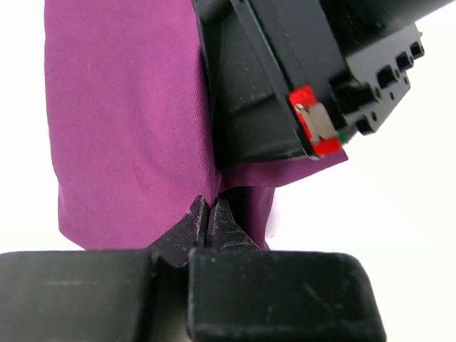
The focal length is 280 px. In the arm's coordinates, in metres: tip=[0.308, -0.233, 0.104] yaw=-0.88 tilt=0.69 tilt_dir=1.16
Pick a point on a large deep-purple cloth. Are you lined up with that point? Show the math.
Large deep-purple cloth: pixel (132, 151)
Where the gripper would land if it went straight down: (255, 165)
Gap right in the picture ~ -0.062 m
Gap up in the picture ~ 0.021 m
Picture right, in the arm's axes = (cos(yaw), sin(yaw)) = (cos(-0.88), sin(-0.88)) = (0.637, -0.771)
Picture up, in the arm's axes = (-sin(yaw), cos(yaw)) = (0.771, 0.637)
Move = gap right * picture right + gap up * picture up = -0.062 * (0.637, -0.771) + 0.021 * (0.771, 0.637) = (-0.023, 0.061) m
Goal = tip + move = (0.308, -0.233) + (-0.023, 0.061) = (0.285, -0.172) m
Distance to move = sqrt((-0.023)**2 + 0.061**2) = 0.065 m
Lined up (within 0.02 m)? 0.065 >= 0.02, so no
